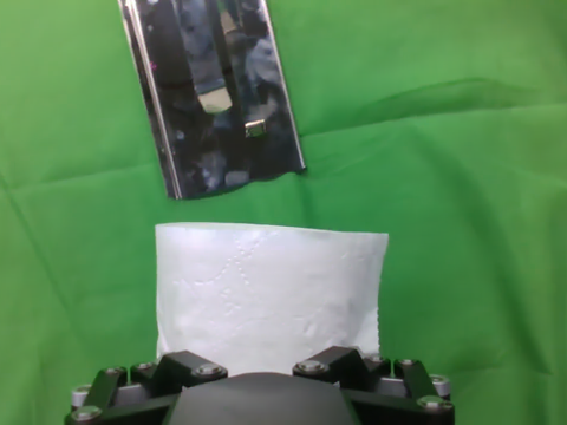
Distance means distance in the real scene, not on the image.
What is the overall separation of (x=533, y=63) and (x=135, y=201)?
0.966 ft

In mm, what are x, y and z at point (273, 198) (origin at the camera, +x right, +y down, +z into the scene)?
(-7, -10, 381)

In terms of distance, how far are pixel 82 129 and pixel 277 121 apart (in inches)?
5.71

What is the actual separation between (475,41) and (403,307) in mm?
190

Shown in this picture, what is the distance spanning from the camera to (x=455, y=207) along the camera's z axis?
372 mm

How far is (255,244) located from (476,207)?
233 mm

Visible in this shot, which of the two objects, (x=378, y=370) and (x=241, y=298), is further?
(x=241, y=298)

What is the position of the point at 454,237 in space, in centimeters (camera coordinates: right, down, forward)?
(11.7, 1.7, 37.2)

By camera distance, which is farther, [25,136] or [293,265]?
[25,136]

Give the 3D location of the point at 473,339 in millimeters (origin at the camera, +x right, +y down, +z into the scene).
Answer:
(129, 86, 369)

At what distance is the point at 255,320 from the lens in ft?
0.598

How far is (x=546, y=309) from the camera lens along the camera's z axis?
36.6 centimetres

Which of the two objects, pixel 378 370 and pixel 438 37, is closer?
pixel 378 370

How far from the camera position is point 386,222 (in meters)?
0.375

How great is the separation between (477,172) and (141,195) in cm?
23.9

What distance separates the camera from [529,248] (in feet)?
1.205

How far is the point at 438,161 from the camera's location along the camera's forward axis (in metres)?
0.373

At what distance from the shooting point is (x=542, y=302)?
0.366m

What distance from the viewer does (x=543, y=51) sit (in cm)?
36.9

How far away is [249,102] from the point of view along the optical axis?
0.379 m

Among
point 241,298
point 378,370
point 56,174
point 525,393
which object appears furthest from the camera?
point 56,174

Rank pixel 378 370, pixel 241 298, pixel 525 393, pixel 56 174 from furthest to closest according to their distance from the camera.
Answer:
pixel 56 174, pixel 525 393, pixel 241 298, pixel 378 370

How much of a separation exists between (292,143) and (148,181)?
0.109 m
